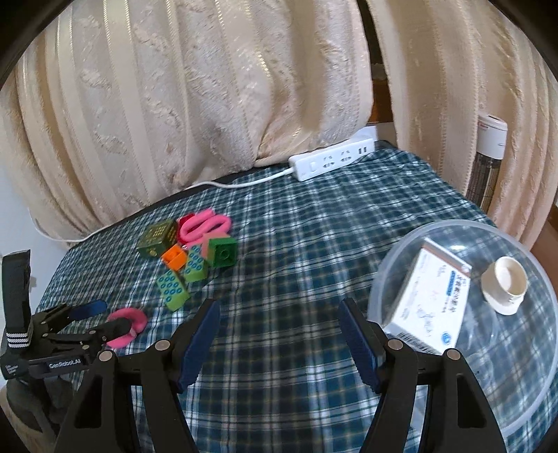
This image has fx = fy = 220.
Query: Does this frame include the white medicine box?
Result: yep
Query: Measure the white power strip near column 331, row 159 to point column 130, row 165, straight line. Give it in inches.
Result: Roughly 19.2 in.
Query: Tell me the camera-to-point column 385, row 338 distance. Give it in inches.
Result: 3.0 in.
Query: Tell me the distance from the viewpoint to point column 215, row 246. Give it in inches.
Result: It's roughly 9.5 in from the lens.
